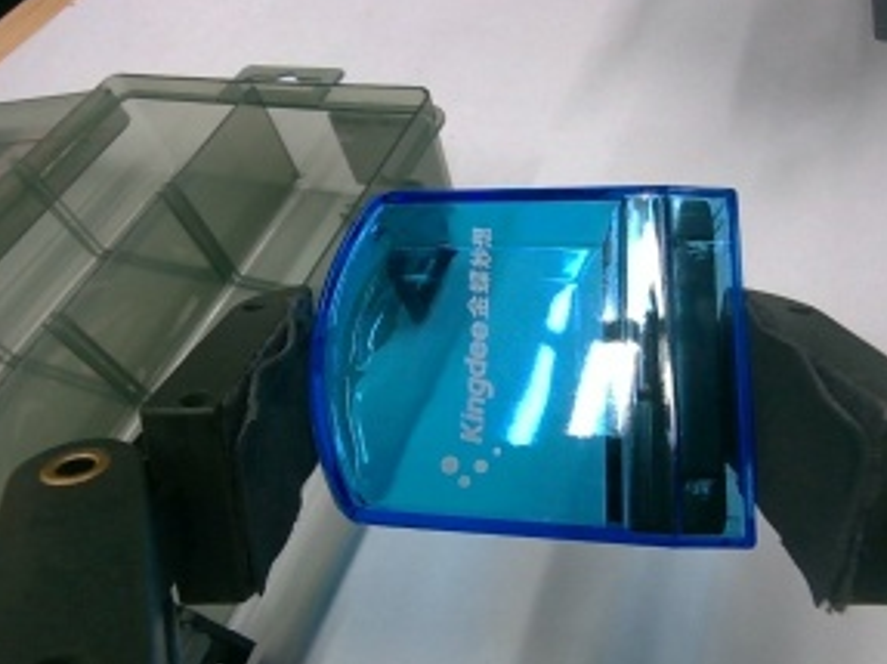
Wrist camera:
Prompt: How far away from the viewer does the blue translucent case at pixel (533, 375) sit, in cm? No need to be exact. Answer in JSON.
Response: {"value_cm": 9}

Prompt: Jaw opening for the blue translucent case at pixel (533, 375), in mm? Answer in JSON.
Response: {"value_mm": 60}

